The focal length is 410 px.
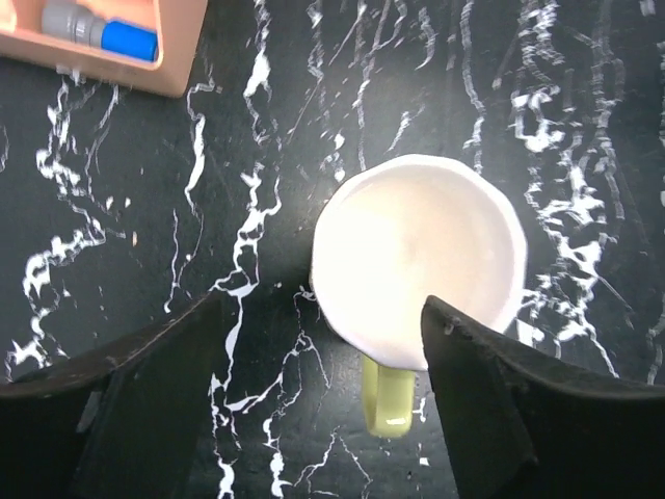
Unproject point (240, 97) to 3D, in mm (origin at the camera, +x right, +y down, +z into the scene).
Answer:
(-55, -101, 265)

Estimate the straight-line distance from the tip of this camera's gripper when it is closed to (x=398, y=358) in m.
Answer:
0.04

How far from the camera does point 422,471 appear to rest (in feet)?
0.88

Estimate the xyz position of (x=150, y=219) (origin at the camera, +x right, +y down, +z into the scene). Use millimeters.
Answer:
(-113, -21, 264)

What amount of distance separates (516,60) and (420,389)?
0.23 m

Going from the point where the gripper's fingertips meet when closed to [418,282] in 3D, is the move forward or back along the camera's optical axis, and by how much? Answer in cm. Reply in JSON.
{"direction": "forward", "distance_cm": 3.0}

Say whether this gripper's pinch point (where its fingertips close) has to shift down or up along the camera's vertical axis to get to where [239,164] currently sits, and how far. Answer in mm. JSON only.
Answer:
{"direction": "up", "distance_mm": 76}

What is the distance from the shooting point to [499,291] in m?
0.16

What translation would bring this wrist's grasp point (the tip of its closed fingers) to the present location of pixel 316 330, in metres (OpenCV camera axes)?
(-0.004, 0.032, 0.117)

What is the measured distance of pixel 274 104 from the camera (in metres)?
0.27

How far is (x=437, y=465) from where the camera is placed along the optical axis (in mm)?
268

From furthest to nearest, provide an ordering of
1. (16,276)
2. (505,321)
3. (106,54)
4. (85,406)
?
1. (16,276)
2. (106,54)
3. (505,321)
4. (85,406)

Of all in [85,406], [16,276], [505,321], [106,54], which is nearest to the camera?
[85,406]

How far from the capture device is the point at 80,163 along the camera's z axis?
0.26 meters

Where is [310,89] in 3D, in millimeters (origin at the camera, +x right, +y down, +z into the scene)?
(-10, -106, 266)

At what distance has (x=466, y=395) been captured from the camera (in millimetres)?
101

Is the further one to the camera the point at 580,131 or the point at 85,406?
the point at 580,131

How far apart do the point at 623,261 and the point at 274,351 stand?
0.24 m

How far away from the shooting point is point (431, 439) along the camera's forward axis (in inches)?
10.54

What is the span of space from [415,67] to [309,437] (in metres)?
0.25

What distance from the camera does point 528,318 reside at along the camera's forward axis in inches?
10.60

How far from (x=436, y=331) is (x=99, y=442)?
0.09m

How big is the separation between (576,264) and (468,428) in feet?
0.72

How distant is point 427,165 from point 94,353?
0.12 metres

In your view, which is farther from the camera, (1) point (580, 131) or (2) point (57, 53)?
(1) point (580, 131)

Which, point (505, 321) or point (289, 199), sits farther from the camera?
point (289, 199)

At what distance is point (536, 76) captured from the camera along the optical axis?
10.62 inches
